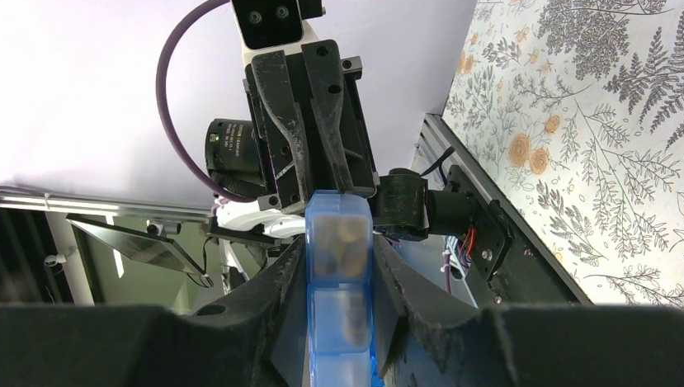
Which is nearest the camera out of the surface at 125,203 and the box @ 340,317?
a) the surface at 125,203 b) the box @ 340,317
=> b
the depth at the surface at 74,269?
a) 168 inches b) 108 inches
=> b
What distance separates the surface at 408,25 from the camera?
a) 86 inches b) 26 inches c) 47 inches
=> b
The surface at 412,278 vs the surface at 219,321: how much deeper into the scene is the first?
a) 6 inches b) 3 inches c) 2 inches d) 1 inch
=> c
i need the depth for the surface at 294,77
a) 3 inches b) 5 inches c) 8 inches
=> c
